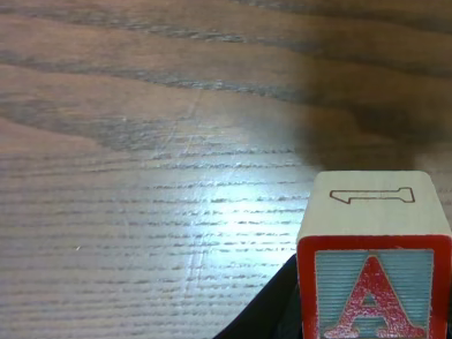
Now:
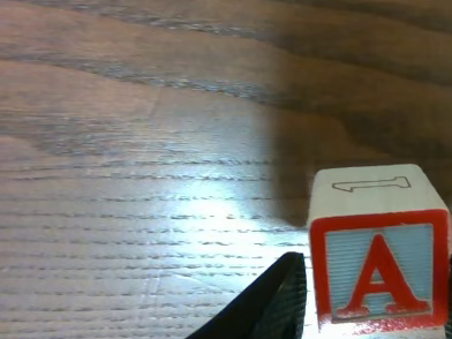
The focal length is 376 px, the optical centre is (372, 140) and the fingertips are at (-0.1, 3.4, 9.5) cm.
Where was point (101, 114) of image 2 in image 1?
[152, 115]
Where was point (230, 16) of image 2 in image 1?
[255, 28]
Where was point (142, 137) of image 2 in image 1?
[186, 133]
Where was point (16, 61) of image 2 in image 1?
[84, 74]
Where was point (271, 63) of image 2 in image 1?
[290, 66]
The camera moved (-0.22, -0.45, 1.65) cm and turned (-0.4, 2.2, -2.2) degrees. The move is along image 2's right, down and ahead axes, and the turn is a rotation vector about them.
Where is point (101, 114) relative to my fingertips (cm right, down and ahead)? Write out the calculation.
Same point in image 1: (152, 115)
Lens distortion: small
Corrected for the turn = (152, 115) rotated by (0.4, -2.2, 2.2) degrees = (133, 103)
Shift in x = 133 - 101 = 32 px
Pixels from centre = 133 - 372 = -239 px
Depth = (focal length · move right - pixels from centre · move ahead) / shift = (376 · (-0.22) - (-239) · 1.65) / 32 = (-82.72 - (-394.35)) / 32 = 311.63 / 32 = 9.7 cm
Right of the camera = (x - centre x) · depth / focal length = (101 - 372) · 9.7 / 376 = -7.0 cm
Down from the camera = (y - centre y) · depth / focal length = (114 - 140) · 9.7 / 376 = -0.7 cm
From the fingertips = (right, down, depth) - fingertips = (-7.0, -0.7, 9.7) - (-0.1, 3.4, 9.5) = (-6.9, -4.1, 0.2) cm
Between the fingers? no
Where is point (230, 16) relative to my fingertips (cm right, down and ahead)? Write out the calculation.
Same point in image 1: (255, 28)
Lens distortion: small, but there's too little parallax to triangulate reliably
Estimated depth ≈ 9.1 cm
Right of the camera = (x - centre x) · depth / focal length = (230 - 372) · 9.1 / 376 = -3.4 cm
Down from the camera = (y - centre y) · depth / focal length = (16 - 140) · 9.1 / 376 = -3.0 cm
From the fingertips = (right, down, depth) - fingertips = (-3.4, -3.0, 9.1) - (-0.1, 3.4, 9.5) = (-3.3, -6.4, -0.4) cm
Between the fingers? no
